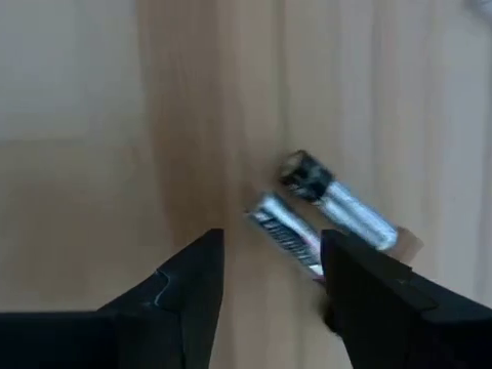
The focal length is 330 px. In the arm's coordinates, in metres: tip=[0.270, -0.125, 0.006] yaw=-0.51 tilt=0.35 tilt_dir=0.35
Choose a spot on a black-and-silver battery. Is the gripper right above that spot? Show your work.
Black-and-silver battery: at (308, 178)
Where the gripper would land: (268, 242)
Error right in the picture ≈ 0.013 m
Error up in the picture ≈ 0.021 m
Picture right, in the arm's axes = (cos(yaw), sin(yaw)) = (cos(-0.51), sin(-0.51)) = (0.873, -0.488)
Picture up, in the arm's axes = (-sin(yaw), cos(yaw)) = (0.488, 0.873)
Move = error right × picture right + error up × picture up = 0.013 × (0.873, -0.488) + 0.021 × (0.488, 0.873) = (0.022, 0.012) m
Target = tip + move = (0.270, -0.125) + (0.022, 0.012) = (0.292, -0.113) m
Distance to move = √(0.022² + 0.012²) = 0.025 m
Lined up (within 0.02 m)? 0.025 ≥ 0.02, so no
